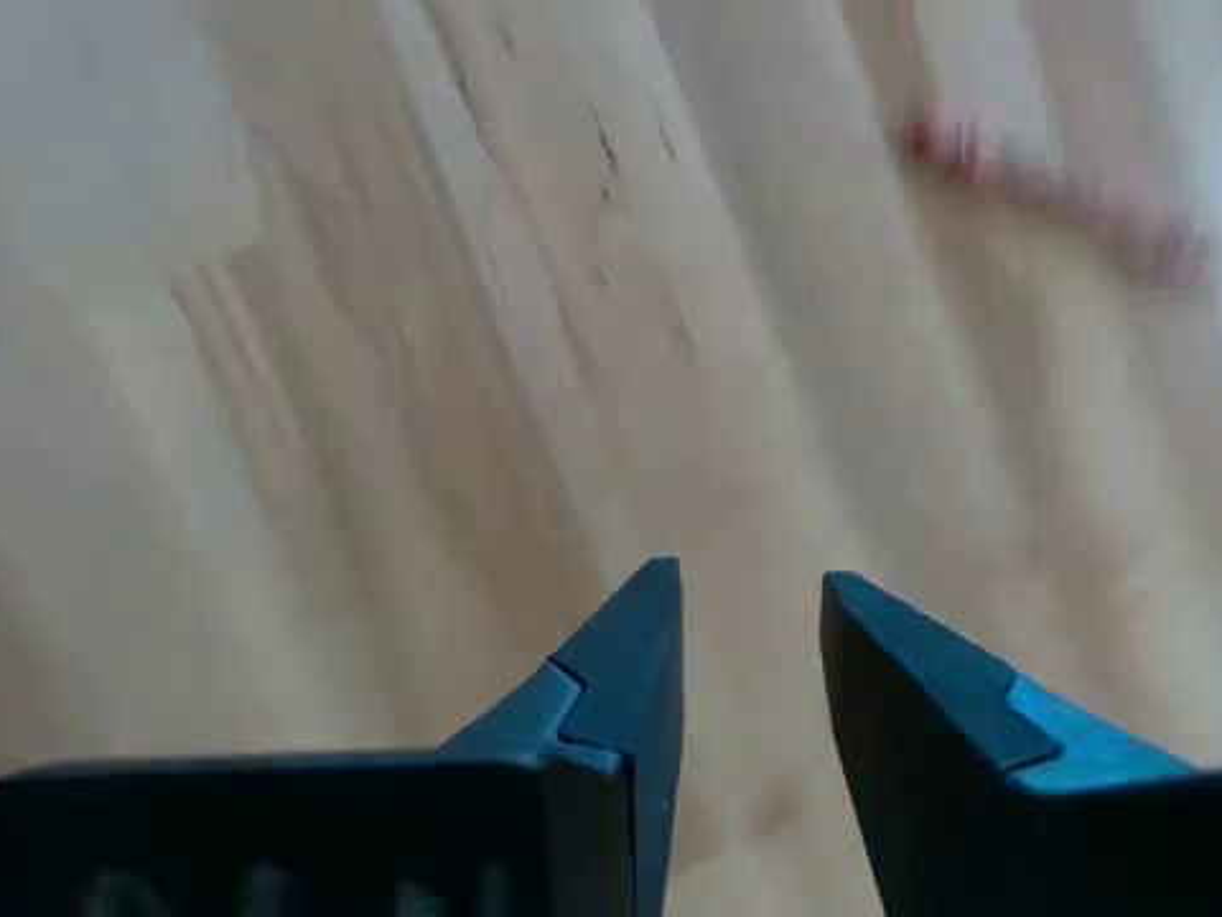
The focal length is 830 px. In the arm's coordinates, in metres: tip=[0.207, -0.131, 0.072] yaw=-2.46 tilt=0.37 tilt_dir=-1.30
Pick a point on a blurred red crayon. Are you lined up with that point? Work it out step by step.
Blurred red crayon: at (1050, 189)
Spot straight below the gripper: (682, 531)
Error right in the picture ≈ 0.092 m
Error up in the picture ≈ 0.085 m
Picture right, in the arm's axes = (cos(yaw), sin(yaw)) = (cos(-2.46), sin(-2.46)) = (-0.777, -0.630)
Picture up, in the arm's axes = (-sin(yaw), cos(yaw)) = (0.630, -0.777)
Move = error right × picture right + error up × picture up = 0.092 × (-0.777, -0.630) + 0.085 × (0.630, -0.777) = (-0.018, -0.124) m
Goal = tip + move = (0.207, -0.131) + (-0.018, -0.124) = (0.189, -0.255) m
Distance to move = √((-0.018)² + (-0.124)²) = 0.125 m
Lined up (within 0.02 m)? 0.125 ≥ 0.02, so no
